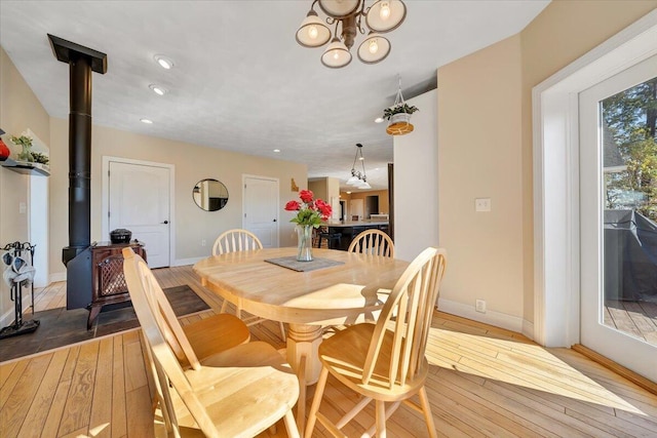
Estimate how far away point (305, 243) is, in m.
1.588
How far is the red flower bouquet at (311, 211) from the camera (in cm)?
149.8
